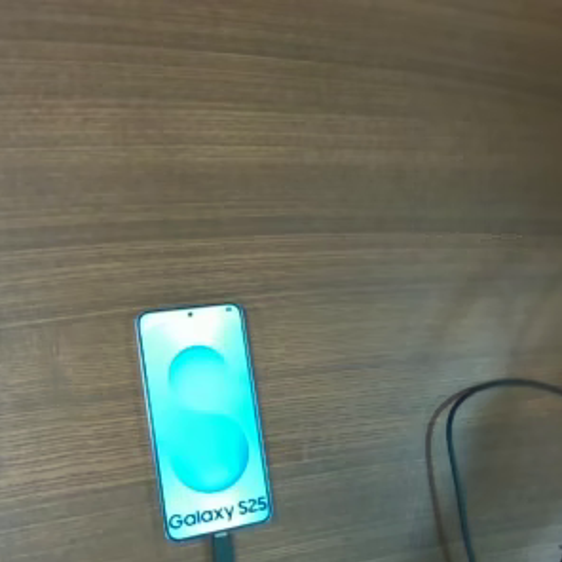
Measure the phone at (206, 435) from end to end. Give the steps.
Real span ≈ 14.5 cm
Endpoints: (186, 308), (221, 531)
Span in the image = √((221 - 186)² + (531 - 308)²) = 226 px
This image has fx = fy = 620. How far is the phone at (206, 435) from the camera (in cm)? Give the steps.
Distance from the camera = focal length · real span / span in the image = 620 · 14.5 / 226 = 39.8 cm
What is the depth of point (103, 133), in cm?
40.6
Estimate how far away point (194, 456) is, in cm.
39.2
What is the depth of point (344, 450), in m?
0.435
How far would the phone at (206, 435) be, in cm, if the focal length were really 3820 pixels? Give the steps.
Distance from the camera = focal length · real span / span in the image = 3820 · 14.5 / 226 = 245.1 cm
